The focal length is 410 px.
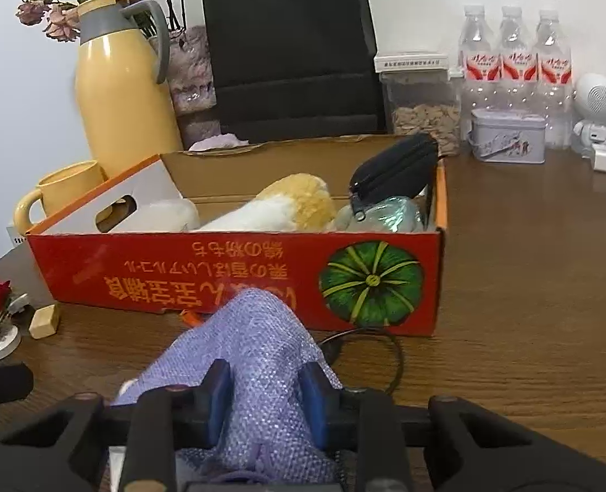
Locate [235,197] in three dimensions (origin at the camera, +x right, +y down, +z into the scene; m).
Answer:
(-0.081, -0.058, 0.492)

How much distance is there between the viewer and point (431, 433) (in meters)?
0.08

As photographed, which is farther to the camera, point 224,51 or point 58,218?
point 224,51

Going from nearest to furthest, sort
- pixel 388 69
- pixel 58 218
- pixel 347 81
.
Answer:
pixel 58 218 → pixel 388 69 → pixel 347 81

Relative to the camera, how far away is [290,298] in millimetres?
251

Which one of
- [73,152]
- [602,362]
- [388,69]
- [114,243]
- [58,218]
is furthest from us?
[73,152]

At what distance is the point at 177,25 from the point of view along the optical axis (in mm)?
585

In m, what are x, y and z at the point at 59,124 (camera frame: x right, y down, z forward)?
(-0.618, -0.324, 0.897)

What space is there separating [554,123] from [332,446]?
0.66 meters

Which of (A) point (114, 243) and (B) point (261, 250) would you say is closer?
(B) point (261, 250)

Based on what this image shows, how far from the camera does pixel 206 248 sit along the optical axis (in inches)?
9.75

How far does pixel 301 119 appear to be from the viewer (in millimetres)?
612

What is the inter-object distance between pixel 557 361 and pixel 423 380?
8.5 cm

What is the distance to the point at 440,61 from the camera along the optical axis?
476 mm

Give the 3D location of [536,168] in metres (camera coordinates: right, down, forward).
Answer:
(0.321, -0.110, 0.496)

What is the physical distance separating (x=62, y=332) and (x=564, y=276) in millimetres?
402

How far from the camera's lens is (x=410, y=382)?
0.21 metres

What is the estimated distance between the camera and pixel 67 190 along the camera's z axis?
472 mm

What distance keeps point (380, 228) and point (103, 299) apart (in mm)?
223

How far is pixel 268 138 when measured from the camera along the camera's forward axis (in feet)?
2.11

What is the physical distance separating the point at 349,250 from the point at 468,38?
530 mm

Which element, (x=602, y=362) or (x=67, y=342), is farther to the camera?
(x=67, y=342)

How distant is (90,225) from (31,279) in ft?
0.36
